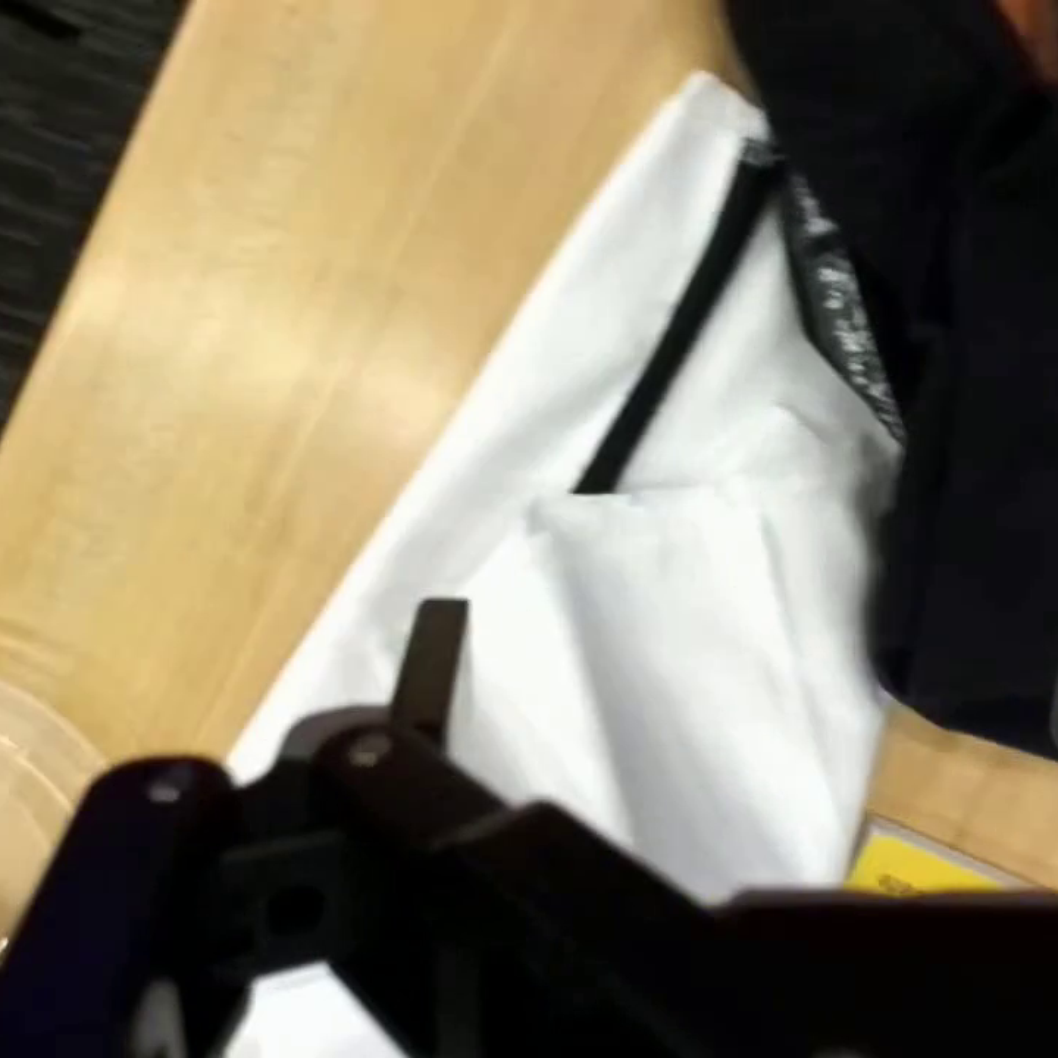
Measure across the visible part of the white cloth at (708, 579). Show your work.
Physical span ≈ 17.2 cm
Opposite edges: (456, 414), (875, 689)
Apparent span = √((875 − 456)² + (689 − 414)²) = 501 px
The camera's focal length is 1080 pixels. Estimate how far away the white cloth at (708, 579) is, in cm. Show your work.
Depth = focal length × physical span ÷ apparent span = 1080 × 17.2 ÷ 501 = 37.1 cm
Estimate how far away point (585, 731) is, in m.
0.33
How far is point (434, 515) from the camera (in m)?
0.36
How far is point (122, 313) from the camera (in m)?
0.35
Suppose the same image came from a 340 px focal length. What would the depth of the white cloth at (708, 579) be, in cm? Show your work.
Depth = focal length × physical span ÷ apparent span = 340 × 17.2 ÷ 501 = 11.7 cm
